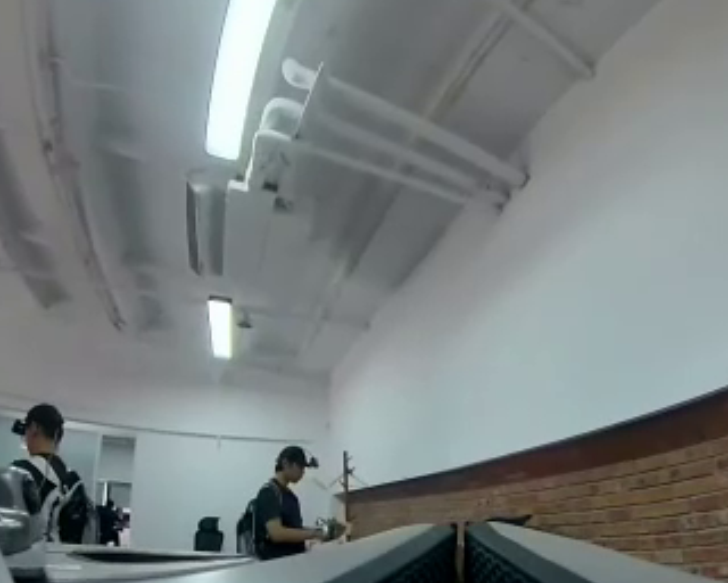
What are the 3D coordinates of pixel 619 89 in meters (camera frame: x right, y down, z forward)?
(1.071, -0.986, 1.208)

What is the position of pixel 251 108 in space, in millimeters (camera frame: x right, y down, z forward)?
(-571, -885, 1671)

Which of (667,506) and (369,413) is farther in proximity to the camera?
(369,413)

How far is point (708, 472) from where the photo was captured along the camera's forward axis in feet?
2.037

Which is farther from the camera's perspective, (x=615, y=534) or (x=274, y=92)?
(x=274, y=92)

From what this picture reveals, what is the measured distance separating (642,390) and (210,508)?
14.894 feet

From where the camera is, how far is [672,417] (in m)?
0.801

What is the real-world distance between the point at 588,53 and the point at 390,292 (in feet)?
7.795

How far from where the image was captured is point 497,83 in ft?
5.345

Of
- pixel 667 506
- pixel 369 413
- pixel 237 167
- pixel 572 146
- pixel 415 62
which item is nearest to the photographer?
pixel 667 506

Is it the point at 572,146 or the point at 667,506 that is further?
the point at 572,146

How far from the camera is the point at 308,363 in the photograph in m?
4.634

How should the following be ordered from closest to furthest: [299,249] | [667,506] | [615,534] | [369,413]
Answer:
[667,506]
[615,534]
[299,249]
[369,413]

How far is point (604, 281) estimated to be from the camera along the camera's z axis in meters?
1.116

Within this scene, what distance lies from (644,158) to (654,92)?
33.2 centimetres

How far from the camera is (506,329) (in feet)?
5.320

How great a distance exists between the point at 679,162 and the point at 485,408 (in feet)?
4.690

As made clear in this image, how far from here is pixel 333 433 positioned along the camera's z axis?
4.334 metres

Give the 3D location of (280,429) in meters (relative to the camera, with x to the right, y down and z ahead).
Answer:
(-1.137, 1.732, 4.347)

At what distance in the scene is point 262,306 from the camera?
3656mm

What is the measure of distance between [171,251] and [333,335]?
1.843 m

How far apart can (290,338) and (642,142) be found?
12.850 ft

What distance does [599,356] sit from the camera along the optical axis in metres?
1.059
